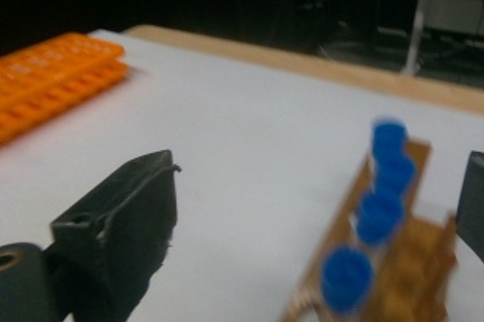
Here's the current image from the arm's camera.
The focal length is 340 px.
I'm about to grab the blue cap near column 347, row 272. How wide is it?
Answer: 1.5 cm
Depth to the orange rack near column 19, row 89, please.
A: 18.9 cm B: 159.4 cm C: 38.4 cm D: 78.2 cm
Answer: C
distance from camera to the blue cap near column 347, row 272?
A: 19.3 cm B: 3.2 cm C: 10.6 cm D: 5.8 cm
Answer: C
